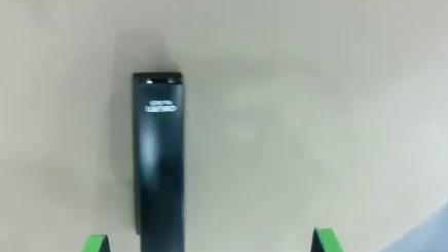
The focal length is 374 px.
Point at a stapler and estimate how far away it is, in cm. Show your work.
Location: (159, 178)
Endpoints: (133, 169), (183, 169)
Span in the image = 183 - 133 = 50 px
Real span ≈ 2.9 cm
Depth = focal length * real span / span in the image = 374 * 2.9 / 50 = 21.7 cm
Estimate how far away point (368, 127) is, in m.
0.282
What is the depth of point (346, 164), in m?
0.288
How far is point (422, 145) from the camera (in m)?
0.301
